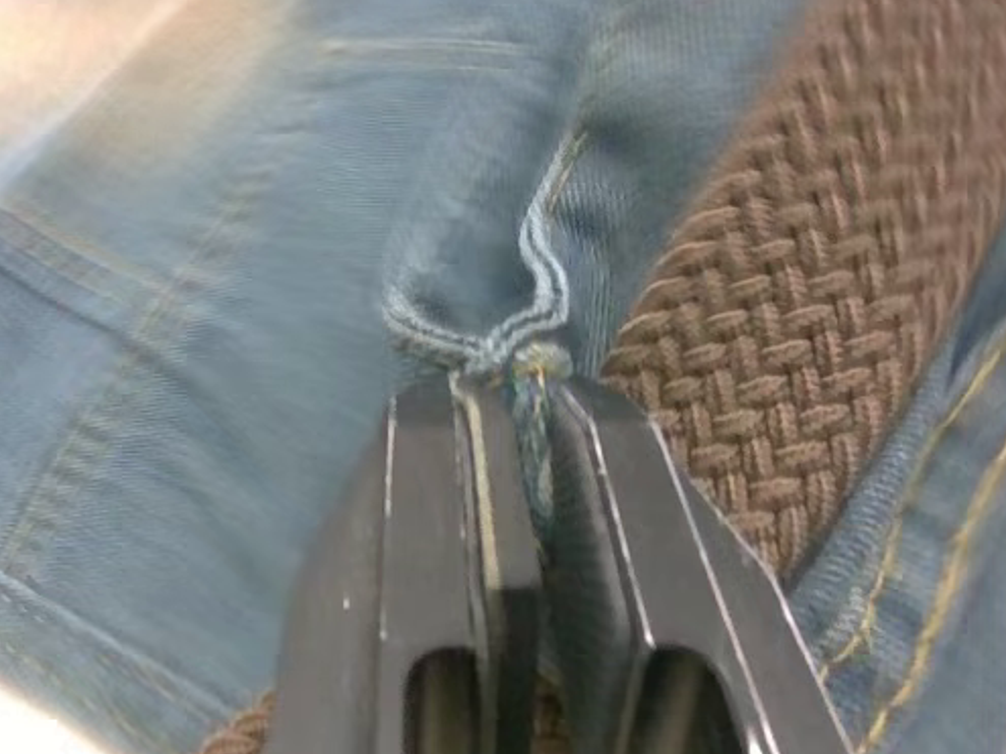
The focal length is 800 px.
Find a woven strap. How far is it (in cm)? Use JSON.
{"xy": [801, 299], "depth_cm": 9.5}
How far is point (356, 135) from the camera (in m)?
0.18
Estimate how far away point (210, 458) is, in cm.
15.3
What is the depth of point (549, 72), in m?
0.15
